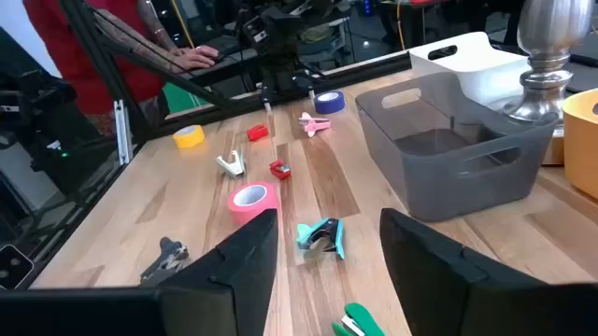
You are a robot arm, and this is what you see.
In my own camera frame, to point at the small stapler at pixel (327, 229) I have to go down.
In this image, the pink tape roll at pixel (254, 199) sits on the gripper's left.
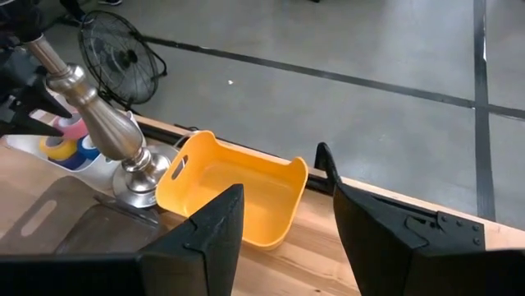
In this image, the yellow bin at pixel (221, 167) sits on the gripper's left.
